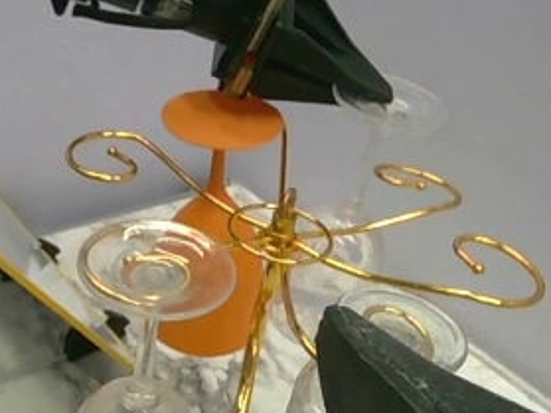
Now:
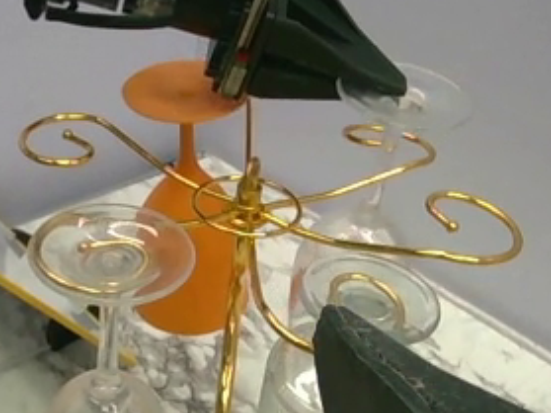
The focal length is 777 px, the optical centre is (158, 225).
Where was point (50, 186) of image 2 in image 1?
[80, 199]
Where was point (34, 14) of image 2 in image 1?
moved
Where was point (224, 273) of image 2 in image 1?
[251, 297]
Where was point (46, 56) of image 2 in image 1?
[86, 73]
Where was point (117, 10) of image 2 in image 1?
moved
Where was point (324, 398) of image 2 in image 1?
on the gripper
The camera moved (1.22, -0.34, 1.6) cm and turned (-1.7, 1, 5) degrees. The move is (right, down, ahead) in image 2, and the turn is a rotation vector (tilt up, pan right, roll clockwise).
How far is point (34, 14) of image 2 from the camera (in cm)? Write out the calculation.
In image 1: it moved, so can't triangulate
Estimated depth ≈ 41.5 cm
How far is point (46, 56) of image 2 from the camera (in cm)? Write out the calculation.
In image 1: (86, 73)
Lens distortion: small
Corrected for the turn = (86, 73) rotated by (1.7, -1, -5) degrees = (58, 56)
Shift in x = 58 - 46 = 12 px
Pixels from centre = 58 - 158 = -100 px
Depth = (focal length × move right - pixels from centre × move ahead) / shift = (777 × 1.22 - (-100) × 1.6) / 12 = (947.94 - (-160)) / 12 = 1107.94 / 12 = 92.3 cm
